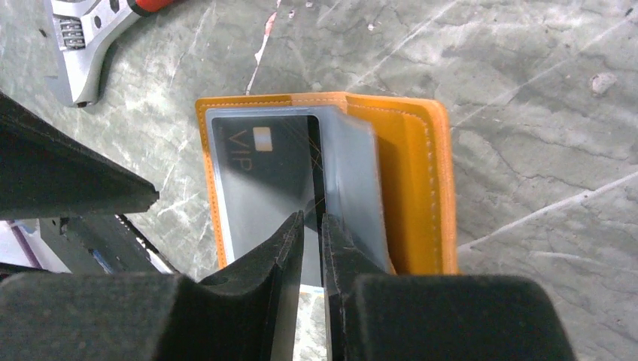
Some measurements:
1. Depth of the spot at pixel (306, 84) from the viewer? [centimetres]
14.2
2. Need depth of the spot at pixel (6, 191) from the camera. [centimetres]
11.8
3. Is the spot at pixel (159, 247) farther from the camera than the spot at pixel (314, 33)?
Yes.
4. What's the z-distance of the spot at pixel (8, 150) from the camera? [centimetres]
10.9
